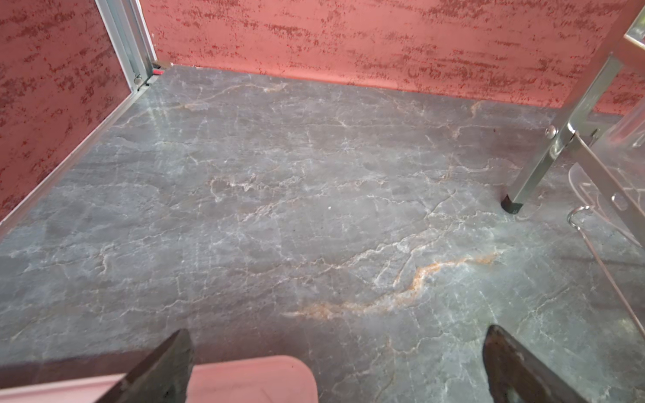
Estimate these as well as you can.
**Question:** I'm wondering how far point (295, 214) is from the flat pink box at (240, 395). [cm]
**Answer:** 13.3

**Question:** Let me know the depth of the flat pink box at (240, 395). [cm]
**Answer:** 14.6

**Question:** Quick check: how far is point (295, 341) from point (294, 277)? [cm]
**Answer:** 4.1

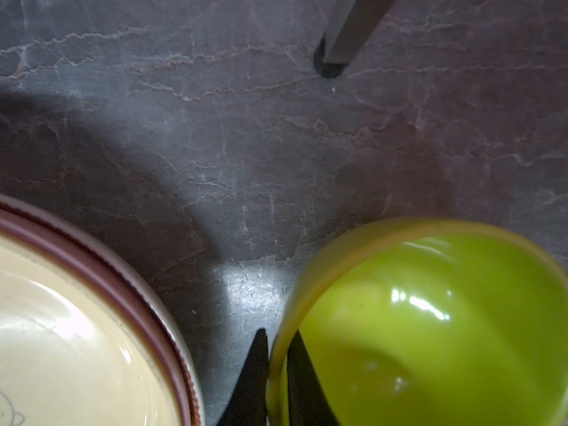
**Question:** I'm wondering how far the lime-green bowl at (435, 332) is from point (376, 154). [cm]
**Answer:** 8.7

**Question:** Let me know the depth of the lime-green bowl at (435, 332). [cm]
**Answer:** 11.9

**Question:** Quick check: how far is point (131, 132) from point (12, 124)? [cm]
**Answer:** 5.7

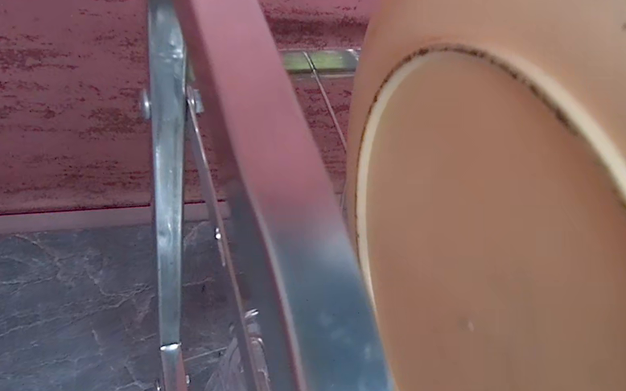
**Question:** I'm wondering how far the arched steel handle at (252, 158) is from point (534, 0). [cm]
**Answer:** 5.1

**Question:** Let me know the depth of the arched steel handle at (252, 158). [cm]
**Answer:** 7.8

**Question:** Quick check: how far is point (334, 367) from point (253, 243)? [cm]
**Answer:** 1.9

